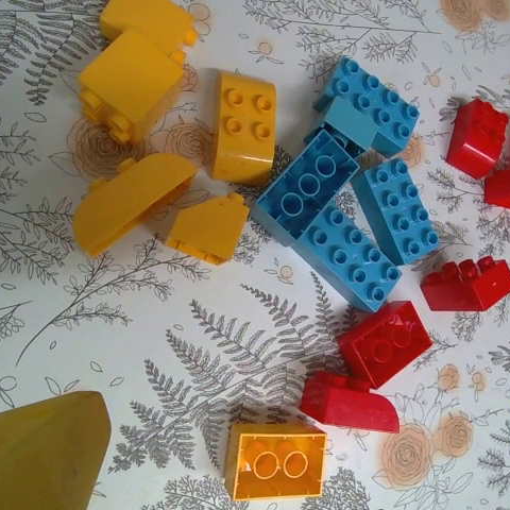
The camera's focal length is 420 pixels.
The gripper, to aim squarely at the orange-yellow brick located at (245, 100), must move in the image up.
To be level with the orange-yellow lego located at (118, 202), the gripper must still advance 4.2 inches.
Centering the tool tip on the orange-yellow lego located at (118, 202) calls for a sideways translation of 3.4 inches to the left.
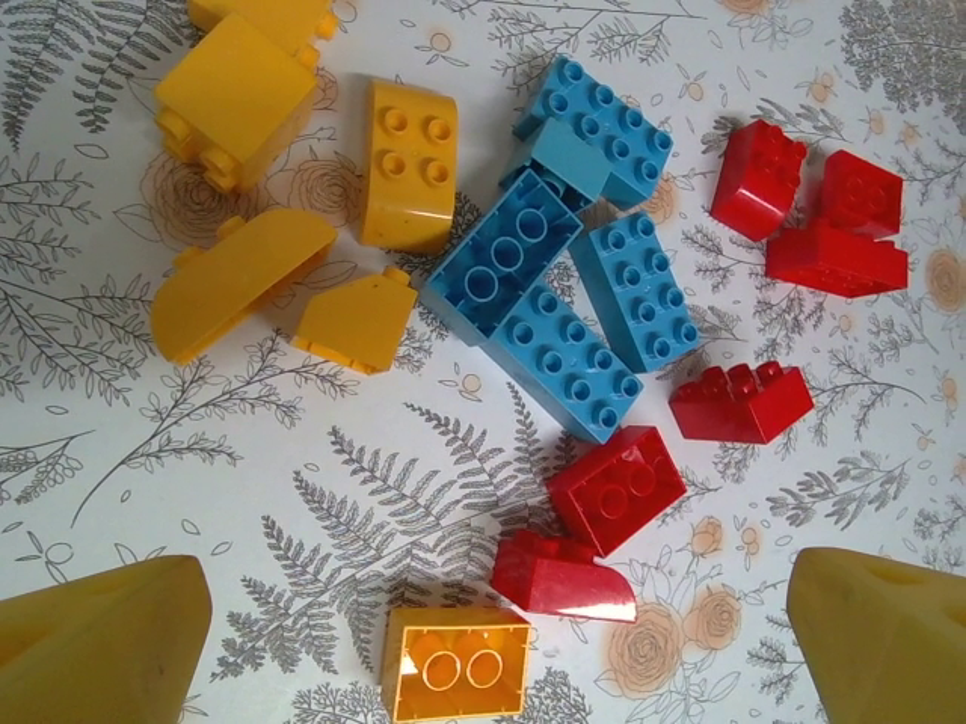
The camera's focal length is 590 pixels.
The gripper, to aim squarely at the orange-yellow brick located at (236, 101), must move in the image up.
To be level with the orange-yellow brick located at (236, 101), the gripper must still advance 5.0 inches.
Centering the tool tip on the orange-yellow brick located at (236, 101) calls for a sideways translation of 3.2 inches to the left.
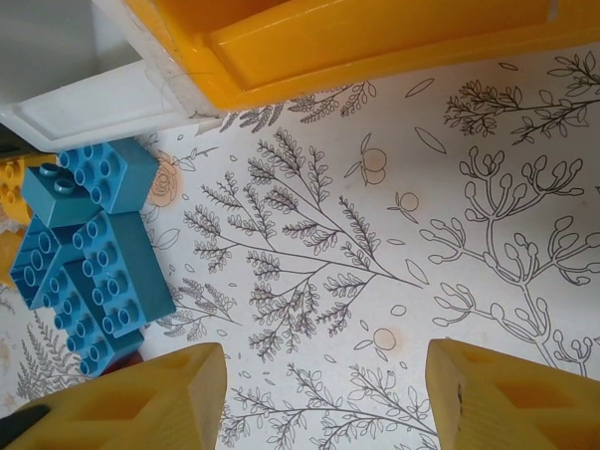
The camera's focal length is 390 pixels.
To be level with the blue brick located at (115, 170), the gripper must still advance 4.4 inches.
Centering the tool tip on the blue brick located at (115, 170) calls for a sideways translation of 4.0 inches to the left.
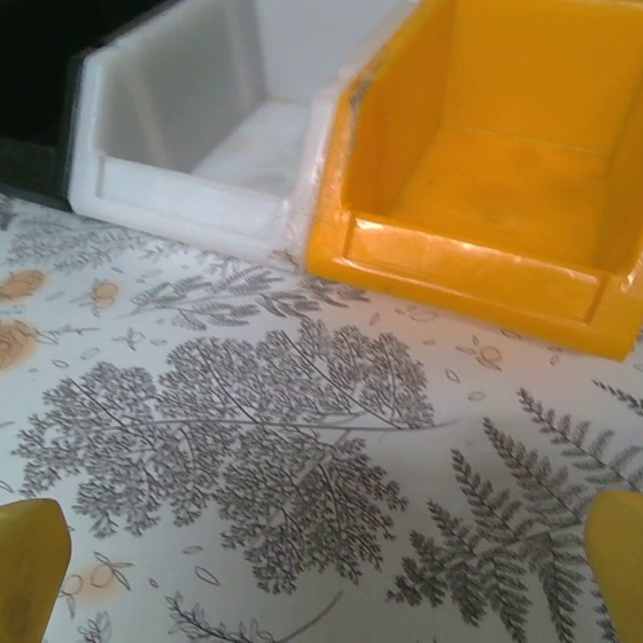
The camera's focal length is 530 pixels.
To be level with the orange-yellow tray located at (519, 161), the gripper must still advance 9.2 inches.
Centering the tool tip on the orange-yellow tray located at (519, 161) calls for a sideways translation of 4.4 inches to the right.
